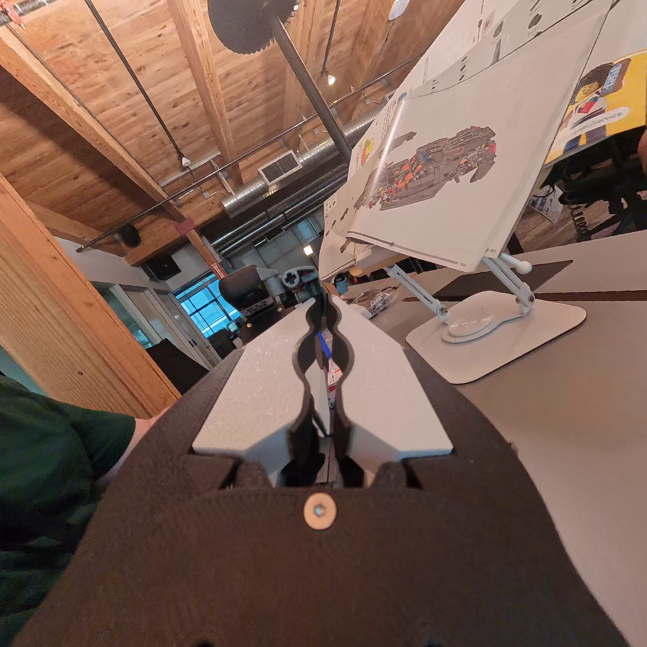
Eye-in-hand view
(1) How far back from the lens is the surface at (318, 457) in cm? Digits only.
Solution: 29.2
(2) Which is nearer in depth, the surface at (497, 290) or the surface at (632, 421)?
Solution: surface at (632, 421)
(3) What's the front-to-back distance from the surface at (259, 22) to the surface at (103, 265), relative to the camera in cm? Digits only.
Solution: 296.0
